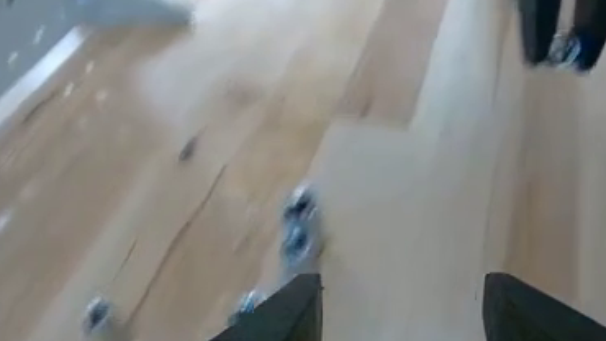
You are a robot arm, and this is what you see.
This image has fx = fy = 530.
Which of pixel (x=177, y=222) and pixel (x=454, y=315) is the camera farther from? Pixel (x=177, y=222)
Can you tell how far pixel (x=238, y=158) is from the camera? Report lengths in centimetres. Approx. 28.9 centimeters
Which one is closer to the lens, pixel (x=605, y=154) or pixel (x=418, y=79), in this image? Pixel (x=605, y=154)
How far from the camera would you say pixel (x=351, y=35) is? Report lengths in centimetres. Approx. 35.5 centimeters
Work out how far pixel (x=454, y=315) is from pixel (x=177, y=222). Report lengths in centimetres. Approx. 13.8 centimeters
How far off is pixel (x=161, y=33) from pixel (x=351, y=35)? Report lengths in centimetres. Approx. 13.7 centimeters
